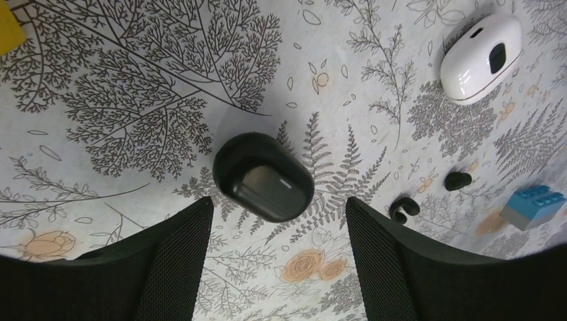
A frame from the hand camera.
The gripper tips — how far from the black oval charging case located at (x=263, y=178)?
Around 0.016 m

